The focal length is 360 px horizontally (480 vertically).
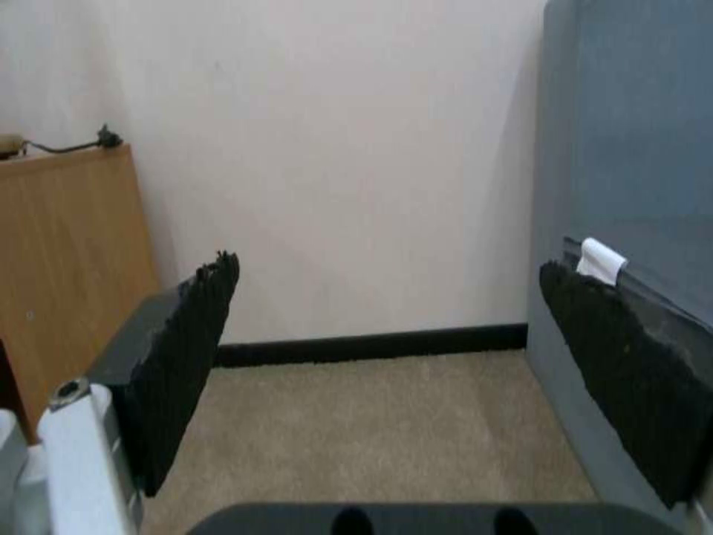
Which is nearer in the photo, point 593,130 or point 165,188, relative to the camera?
point 593,130

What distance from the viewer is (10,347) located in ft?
1.574

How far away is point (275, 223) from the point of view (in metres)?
0.839

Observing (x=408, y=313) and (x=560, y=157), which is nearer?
(x=560, y=157)

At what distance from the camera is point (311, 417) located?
0.761 metres

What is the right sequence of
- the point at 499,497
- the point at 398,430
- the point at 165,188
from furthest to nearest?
the point at 165,188 > the point at 398,430 > the point at 499,497

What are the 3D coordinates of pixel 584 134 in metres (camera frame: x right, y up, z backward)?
(0.373, 0.164, -0.594)

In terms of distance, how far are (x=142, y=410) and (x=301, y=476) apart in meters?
0.629

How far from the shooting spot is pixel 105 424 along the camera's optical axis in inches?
2.54

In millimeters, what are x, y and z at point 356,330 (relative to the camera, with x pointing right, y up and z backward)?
(-3, -117, -900)

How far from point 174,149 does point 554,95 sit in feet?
2.574

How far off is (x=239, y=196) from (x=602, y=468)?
77.5cm

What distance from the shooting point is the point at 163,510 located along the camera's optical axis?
611 mm

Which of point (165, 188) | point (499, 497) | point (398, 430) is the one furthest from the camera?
point (165, 188)

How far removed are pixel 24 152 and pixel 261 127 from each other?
1.330 feet

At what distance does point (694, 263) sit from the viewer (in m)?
0.413

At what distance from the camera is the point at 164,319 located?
8.5cm

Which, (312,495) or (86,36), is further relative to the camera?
(86,36)

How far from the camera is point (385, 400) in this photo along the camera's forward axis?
0.785m

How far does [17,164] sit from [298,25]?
0.496m

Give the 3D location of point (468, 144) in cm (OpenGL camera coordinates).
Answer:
(23.6, 19.6, -77.3)

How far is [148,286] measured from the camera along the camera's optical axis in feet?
2.503

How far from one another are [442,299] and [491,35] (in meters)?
0.435
